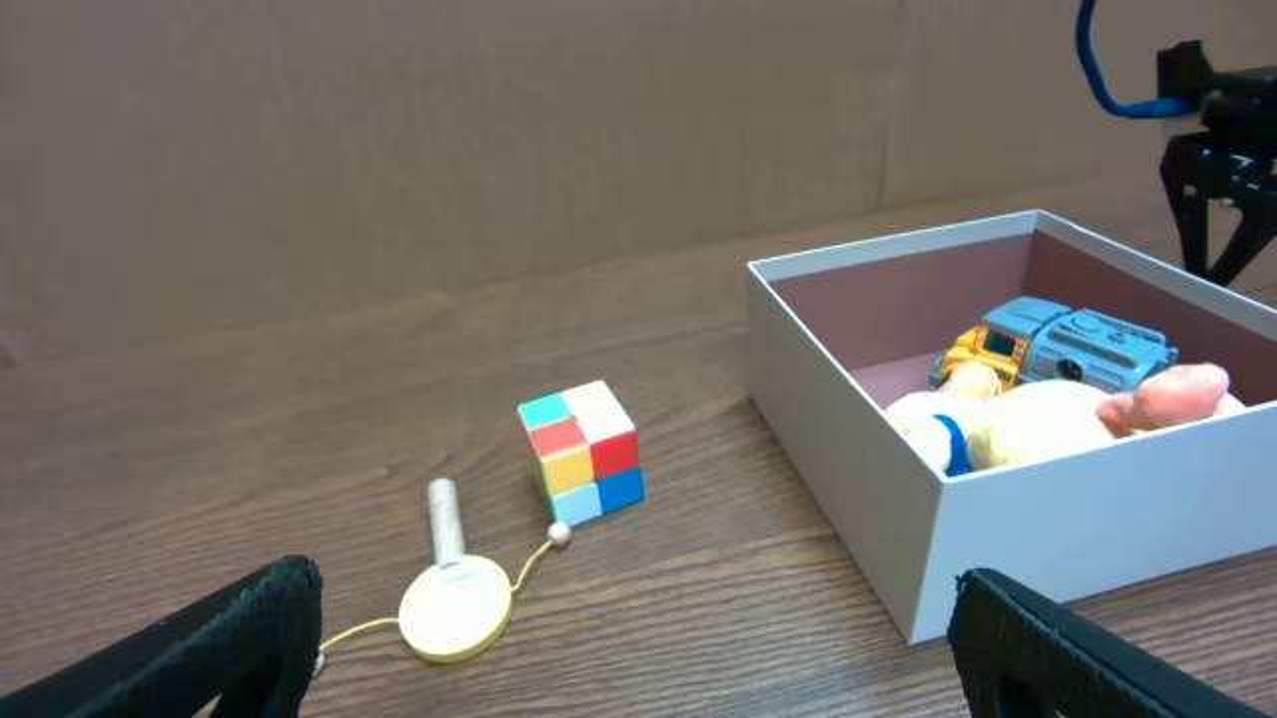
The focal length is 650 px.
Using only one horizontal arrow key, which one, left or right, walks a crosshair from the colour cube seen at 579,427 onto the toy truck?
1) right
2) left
1)
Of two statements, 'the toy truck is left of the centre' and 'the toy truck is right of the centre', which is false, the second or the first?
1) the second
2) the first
2)
